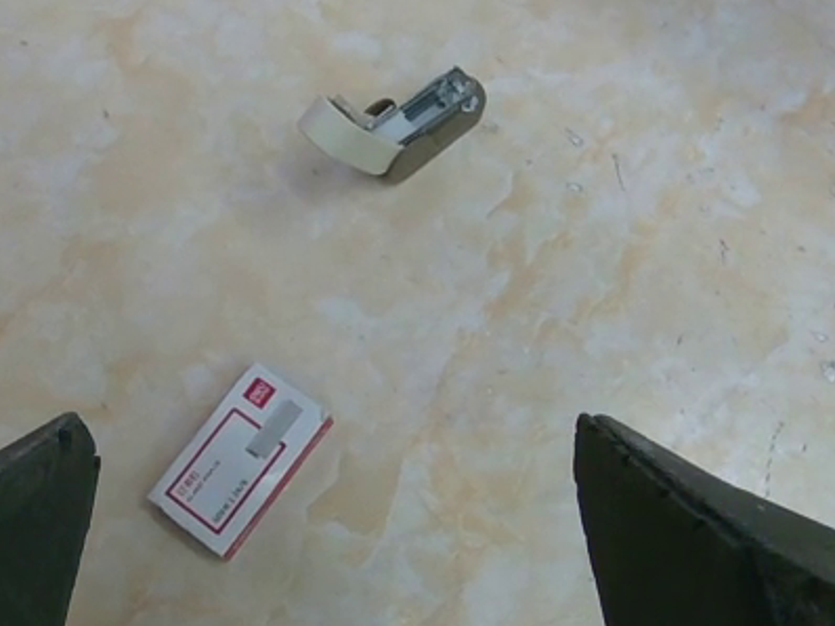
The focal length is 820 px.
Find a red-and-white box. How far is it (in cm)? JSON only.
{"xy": [265, 427], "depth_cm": 31.9}
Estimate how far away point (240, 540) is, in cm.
31.1
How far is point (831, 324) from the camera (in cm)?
34.0
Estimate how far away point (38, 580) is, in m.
0.122
